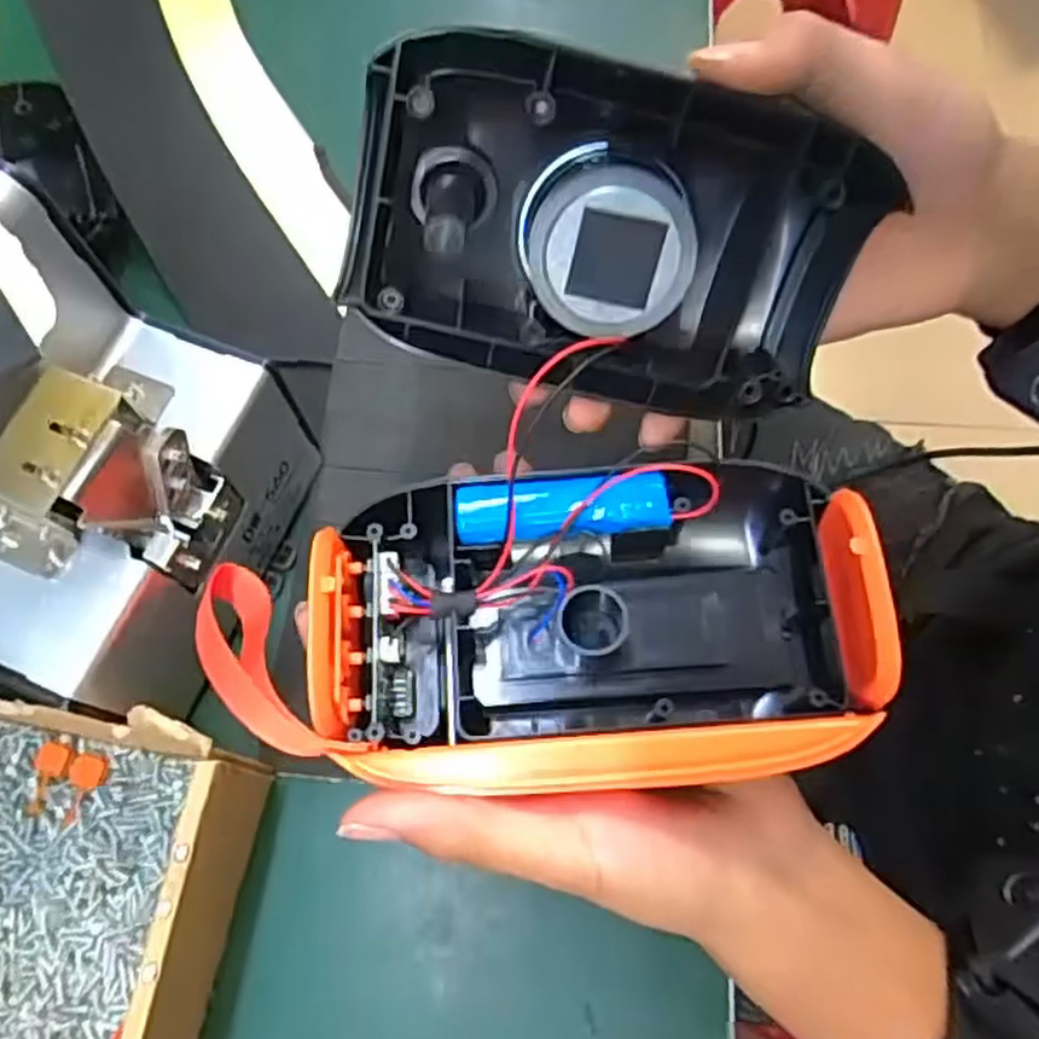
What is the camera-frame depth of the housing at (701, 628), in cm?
25.8
